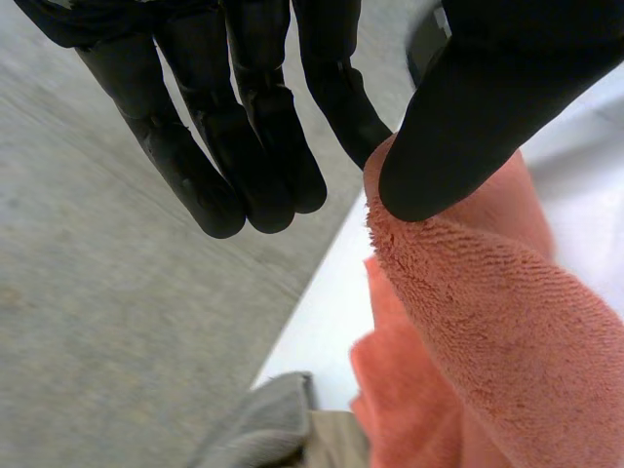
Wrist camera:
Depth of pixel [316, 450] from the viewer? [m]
0.387 meters

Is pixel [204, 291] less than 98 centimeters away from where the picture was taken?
yes

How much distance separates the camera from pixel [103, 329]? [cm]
61.1 centimeters

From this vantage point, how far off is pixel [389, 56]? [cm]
97.1 centimeters

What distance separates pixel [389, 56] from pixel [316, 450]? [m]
0.916 meters

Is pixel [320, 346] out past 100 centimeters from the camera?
no

